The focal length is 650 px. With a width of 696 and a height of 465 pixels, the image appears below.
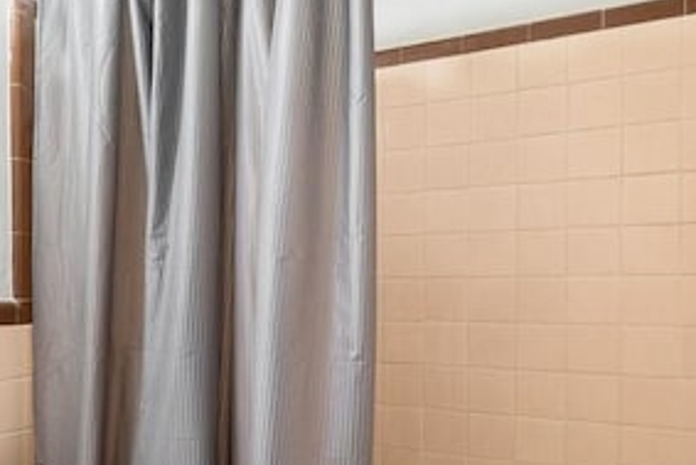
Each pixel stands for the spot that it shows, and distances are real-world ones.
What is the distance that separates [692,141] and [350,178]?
0.97 m

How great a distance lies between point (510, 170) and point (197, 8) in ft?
3.07

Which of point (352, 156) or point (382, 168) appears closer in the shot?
point (352, 156)

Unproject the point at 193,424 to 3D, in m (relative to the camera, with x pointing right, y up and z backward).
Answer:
(-0.28, -0.35, -1.12)

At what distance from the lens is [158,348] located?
3.84ft

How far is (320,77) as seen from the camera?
43.7 inches

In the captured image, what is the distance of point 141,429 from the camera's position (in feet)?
3.81

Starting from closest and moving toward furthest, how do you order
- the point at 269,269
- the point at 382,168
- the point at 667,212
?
1. the point at 269,269
2. the point at 667,212
3. the point at 382,168

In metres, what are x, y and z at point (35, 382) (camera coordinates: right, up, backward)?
(-0.68, -0.33, -1.31)

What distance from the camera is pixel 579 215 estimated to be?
5.58 ft

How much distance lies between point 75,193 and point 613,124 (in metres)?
1.27

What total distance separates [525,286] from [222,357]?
889 mm

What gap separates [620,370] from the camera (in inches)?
64.1

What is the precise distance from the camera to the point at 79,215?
131 centimetres

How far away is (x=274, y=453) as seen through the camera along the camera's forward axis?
1.00 m

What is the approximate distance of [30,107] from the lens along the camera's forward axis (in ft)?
4.59

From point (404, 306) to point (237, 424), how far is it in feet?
2.71

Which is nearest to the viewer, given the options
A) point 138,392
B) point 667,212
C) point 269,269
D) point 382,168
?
point 269,269

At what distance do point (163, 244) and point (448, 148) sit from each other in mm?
932

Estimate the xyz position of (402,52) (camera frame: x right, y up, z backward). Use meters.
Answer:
(0.14, 0.49, -1.95)

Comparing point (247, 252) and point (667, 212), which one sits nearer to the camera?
point (247, 252)

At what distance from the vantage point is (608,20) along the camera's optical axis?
1.73 metres
